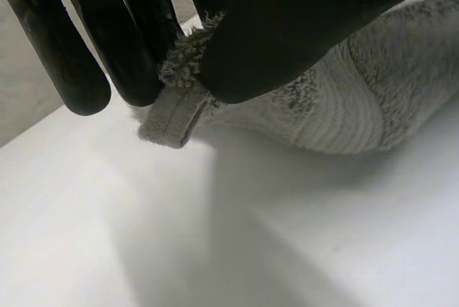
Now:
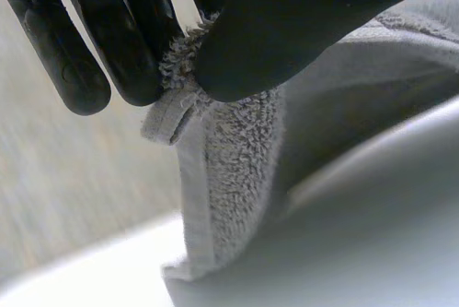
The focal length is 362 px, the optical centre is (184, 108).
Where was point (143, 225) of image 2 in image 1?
[36, 120]
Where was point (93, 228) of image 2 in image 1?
out of view
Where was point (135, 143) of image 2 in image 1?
[8, 51]
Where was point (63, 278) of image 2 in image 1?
out of view
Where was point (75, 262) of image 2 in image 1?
out of view
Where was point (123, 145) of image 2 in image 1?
out of view
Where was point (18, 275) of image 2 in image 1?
out of view
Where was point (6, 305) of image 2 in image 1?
out of view
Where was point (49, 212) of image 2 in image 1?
out of view
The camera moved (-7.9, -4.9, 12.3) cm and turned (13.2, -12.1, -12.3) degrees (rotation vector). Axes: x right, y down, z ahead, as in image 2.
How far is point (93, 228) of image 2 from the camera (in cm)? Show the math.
Same point in image 1: out of view, so can't triangulate
Depth by eye ≈ 55.2 cm
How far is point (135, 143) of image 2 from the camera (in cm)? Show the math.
Same point in image 1: (8, 51)
Lens distortion: small
With the camera's turn undone = (8, 51) rotated by (-13.2, 12.1, 12.3) degrees = (103, 110)
Parallax in y = 110 − 143 = -33 px
Pixels from centre = 110 − 108 = 2 px
Depth = (focal length × move down − pixels from centre × move ahead) / parallax = (362 × (-4.9) − 2 × 12.3) / (-33) = (-1773.8 − 24.6) / (-33) = -1798.4 / (-33) = 54.5 cm
